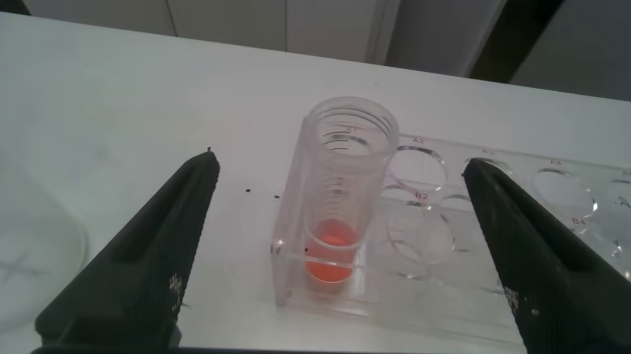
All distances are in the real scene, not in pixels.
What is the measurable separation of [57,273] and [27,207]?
0.057 metres

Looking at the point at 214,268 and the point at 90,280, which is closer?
the point at 90,280

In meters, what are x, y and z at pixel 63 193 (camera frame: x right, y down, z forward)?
(-0.165, 0.011, 0.210)

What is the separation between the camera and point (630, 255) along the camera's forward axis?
14.6cm

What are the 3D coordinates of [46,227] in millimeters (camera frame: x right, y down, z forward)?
(-164, 31, 195)

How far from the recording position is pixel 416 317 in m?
0.178

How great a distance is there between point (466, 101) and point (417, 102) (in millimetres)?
47

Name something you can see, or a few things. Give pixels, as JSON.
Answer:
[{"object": "red tube", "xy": [335, 201]}]

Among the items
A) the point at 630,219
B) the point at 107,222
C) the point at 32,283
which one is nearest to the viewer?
the point at 630,219

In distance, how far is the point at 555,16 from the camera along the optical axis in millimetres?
1062

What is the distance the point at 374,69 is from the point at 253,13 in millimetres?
886

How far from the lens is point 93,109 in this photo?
257mm

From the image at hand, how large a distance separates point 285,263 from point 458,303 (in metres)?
0.100

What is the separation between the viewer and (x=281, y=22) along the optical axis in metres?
1.020

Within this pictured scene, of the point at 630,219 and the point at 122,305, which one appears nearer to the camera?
the point at 122,305

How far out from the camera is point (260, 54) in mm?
315

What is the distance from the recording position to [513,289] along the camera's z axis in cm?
9.1

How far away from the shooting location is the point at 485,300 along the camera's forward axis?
0.599ft
